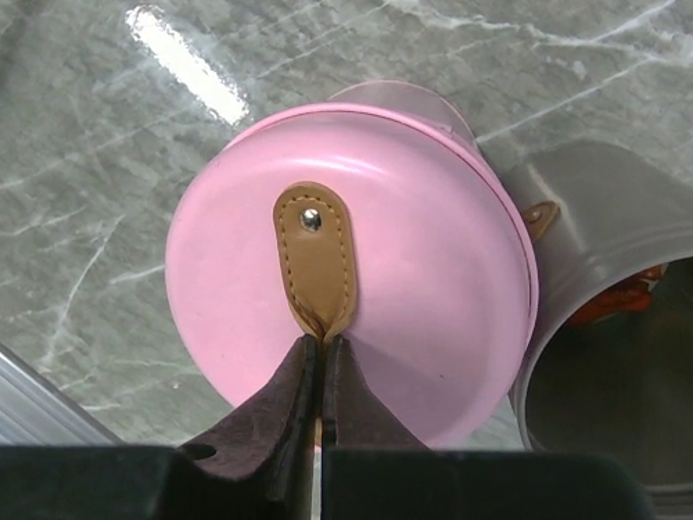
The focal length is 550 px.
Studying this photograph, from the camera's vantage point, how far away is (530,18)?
0.876 feet

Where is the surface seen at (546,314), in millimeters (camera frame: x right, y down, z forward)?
(60, 16, 162)

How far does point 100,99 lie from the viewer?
1.013 ft

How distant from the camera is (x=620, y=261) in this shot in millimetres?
154

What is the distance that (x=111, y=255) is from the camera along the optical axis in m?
0.345

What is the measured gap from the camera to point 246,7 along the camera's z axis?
0.925 feet

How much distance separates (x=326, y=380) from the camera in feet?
0.367

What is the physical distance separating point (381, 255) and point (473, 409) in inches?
1.99

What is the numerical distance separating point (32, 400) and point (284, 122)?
364mm

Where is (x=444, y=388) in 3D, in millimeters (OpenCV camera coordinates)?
(26, 35, 147)

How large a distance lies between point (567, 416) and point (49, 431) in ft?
1.227

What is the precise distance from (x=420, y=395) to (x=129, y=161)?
245mm

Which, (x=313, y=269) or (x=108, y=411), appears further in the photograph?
(x=108, y=411)

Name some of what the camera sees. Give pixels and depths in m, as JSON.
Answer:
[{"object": "grey cup", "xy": [665, 368], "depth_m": 0.250}]

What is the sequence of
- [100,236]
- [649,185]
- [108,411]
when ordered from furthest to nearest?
[108,411], [100,236], [649,185]

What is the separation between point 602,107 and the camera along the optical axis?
0.277 metres

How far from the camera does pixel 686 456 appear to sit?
8.06 inches

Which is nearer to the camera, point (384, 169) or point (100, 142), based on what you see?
point (384, 169)
